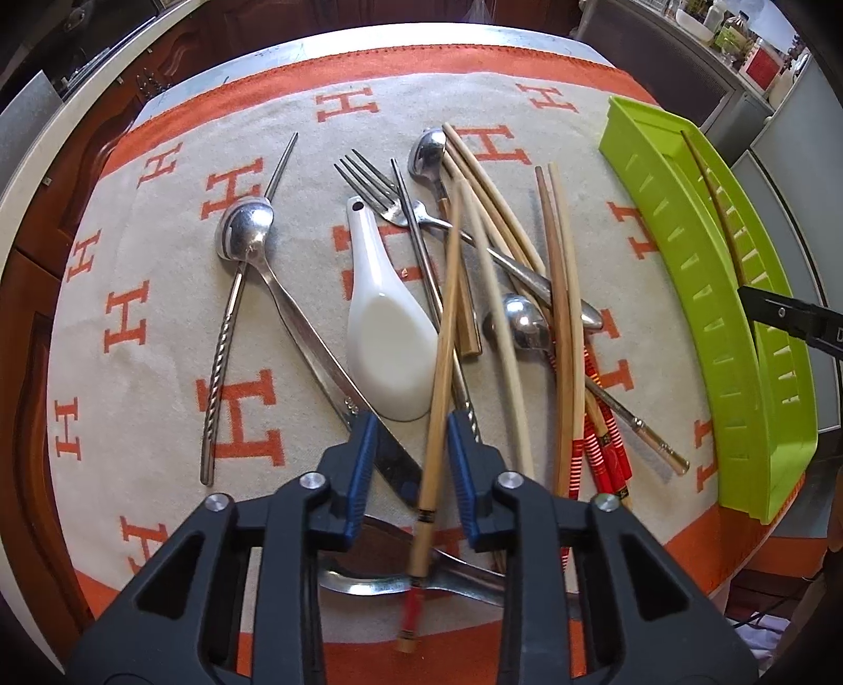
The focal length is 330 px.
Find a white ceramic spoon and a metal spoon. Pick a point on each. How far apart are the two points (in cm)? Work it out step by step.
White ceramic spoon: pixel (390, 343), depth ≈ 13.1 cm
Metal spoon: pixel (531, 331), depth ≈ 14.4 cm
Difference across the image ≈ 6.4 cm
Depth difference = 14.4 - 13.1 = 1.3 cm
Straight-line distance = √(difference across the image² + depth difference²) = √(6.4² + 1.3²) = 6.5 cm
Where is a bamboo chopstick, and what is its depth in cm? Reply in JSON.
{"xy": [431, 477], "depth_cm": 11.9}
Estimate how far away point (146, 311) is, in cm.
15.1
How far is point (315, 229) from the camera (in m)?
0.166
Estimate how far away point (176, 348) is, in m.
0.144
